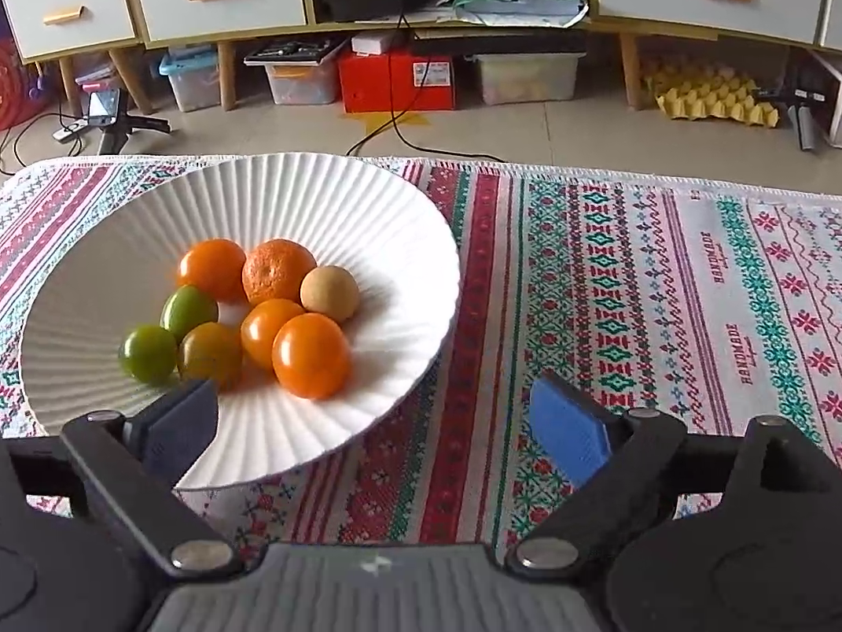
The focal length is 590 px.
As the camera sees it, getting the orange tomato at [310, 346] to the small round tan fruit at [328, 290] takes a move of 0.2 inches right, 0.7 inches up and 1.4 inches forward.
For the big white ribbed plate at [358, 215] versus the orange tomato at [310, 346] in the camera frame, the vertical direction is up.
